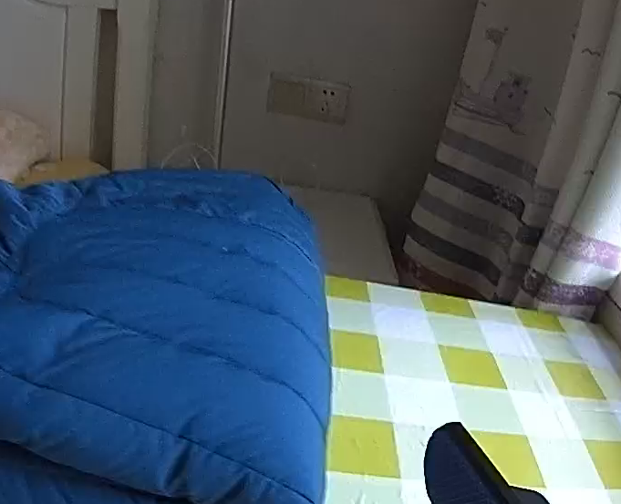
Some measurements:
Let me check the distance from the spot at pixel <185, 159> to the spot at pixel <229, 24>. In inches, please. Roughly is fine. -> 13 inches
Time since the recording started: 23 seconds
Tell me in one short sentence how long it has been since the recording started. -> It has been 23 seconds since the recording started.
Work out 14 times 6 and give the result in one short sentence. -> 14 times 6 is 84.
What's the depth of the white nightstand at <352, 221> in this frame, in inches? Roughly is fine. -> 45 inches
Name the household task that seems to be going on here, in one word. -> Bedmaking
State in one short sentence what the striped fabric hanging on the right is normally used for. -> It is a curtain, normally used to cover a window and block light.
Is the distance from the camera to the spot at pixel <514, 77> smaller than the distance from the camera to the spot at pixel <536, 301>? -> no
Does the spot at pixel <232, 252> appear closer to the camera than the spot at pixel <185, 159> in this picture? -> yes
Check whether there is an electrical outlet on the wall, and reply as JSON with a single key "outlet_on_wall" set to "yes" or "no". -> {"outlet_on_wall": "yes"}
